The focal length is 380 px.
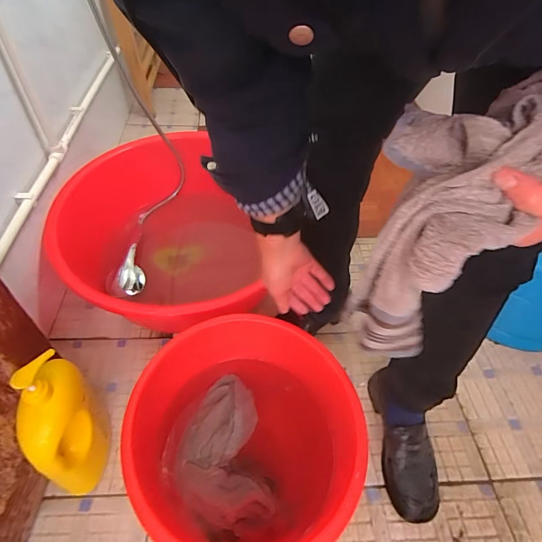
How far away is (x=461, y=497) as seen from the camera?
2.379 ft

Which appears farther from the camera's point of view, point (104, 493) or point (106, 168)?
point (106, 168)

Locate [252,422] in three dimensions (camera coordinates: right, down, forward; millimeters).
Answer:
(-33, 227, 628)

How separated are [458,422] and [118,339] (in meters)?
0.716

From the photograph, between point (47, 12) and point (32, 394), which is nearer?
point (32, 394)

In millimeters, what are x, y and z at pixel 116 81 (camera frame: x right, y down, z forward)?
(-581, -718, 1307)

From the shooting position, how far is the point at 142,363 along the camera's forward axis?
841 mm

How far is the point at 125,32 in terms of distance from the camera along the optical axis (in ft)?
3.874

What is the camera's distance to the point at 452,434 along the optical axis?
0.786 meters

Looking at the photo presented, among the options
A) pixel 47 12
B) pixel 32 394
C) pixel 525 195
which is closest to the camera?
pixel 525 195

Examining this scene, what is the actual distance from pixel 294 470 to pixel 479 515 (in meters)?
0.327

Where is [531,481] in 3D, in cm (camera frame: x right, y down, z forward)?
(44.3, 35.0, 74.2)

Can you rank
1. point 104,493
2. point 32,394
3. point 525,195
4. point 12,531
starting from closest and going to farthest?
point 525,195, point 32,394, point 12,531, point 104,493

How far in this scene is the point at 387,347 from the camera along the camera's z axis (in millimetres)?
373

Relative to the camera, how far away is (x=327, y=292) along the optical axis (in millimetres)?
611

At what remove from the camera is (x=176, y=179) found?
1.115 m

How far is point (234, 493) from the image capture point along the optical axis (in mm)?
577

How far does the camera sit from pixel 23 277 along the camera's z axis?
0.739 m

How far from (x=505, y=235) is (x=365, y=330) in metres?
0.146

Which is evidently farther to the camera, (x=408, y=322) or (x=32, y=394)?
(x=32, y=394)

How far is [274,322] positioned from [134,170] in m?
0.702

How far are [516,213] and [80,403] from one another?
60.8 cm

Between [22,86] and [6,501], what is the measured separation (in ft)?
2.415
